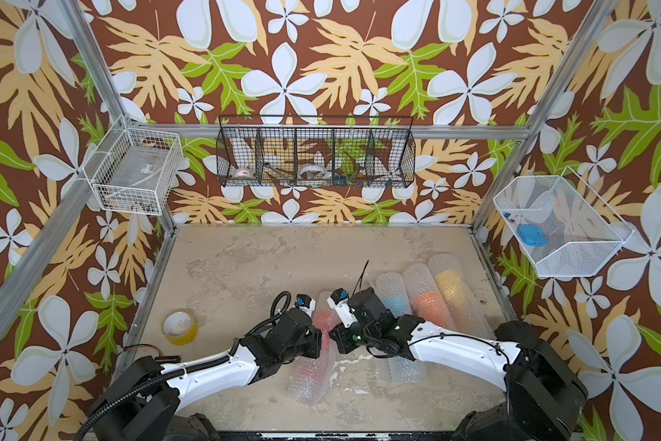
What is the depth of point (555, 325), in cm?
86.4
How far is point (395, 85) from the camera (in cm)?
86.1
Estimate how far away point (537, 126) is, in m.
0.92
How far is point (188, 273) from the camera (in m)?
1.08
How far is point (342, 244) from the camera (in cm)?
117.3
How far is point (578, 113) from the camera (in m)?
0.81
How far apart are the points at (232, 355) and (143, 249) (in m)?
0.70
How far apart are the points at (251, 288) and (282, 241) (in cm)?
22.6
